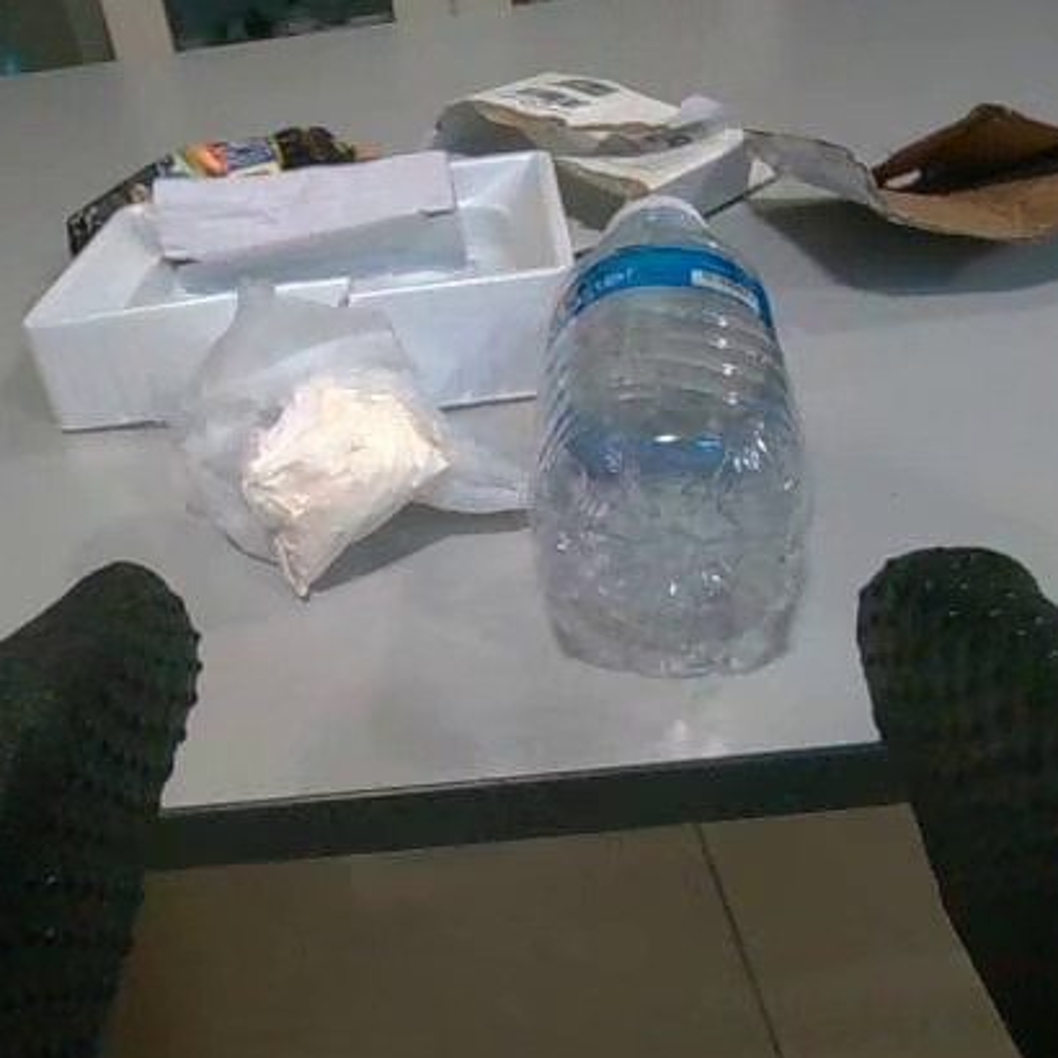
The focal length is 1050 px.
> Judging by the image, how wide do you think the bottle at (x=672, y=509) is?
4.8 centimetres
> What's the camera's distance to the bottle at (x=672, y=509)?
17.7 centimetres
